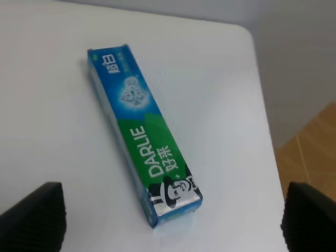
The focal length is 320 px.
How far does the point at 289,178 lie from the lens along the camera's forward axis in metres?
1.336

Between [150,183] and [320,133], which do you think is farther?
[320,133]

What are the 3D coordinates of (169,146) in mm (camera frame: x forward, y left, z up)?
(366, 0, -23)

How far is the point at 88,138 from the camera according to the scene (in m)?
0.402

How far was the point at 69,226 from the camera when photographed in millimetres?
343

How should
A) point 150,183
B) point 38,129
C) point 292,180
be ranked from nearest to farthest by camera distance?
1. point 150,183
2. point 38,129
3. point 292,180

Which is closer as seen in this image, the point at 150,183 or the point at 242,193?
the point at 150,183

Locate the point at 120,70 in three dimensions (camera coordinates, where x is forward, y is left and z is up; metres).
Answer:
(0.408, 0.062, 0.072)

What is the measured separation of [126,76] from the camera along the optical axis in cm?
40.5

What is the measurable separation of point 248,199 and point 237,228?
0.042m

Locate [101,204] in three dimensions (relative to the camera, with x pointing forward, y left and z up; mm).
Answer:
(362, 76, -88)

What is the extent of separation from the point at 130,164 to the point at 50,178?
0.297 ft

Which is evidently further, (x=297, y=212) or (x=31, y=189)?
(x=31, y=189)

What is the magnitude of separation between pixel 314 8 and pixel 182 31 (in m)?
0.243

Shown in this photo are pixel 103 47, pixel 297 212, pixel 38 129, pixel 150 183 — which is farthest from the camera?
pixel 103 47

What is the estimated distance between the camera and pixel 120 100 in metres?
0.386

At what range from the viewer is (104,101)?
16.01 inches

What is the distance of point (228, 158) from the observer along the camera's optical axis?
0.428m

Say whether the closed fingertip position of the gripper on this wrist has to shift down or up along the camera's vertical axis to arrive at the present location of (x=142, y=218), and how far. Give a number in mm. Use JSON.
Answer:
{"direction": "down", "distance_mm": 74}

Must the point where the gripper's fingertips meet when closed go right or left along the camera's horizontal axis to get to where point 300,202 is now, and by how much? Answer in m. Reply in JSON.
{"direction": "right", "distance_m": 0.041}

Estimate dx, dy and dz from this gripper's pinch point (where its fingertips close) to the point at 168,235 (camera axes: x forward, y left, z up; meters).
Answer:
(0.238, 0.004, -0.092)

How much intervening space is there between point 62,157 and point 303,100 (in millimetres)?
747

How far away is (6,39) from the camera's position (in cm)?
46.0

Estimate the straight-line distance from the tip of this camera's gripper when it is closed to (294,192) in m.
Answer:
0.042

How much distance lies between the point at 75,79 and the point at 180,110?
153mm

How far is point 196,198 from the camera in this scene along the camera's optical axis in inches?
13.43

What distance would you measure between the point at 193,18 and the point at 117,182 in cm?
33.6
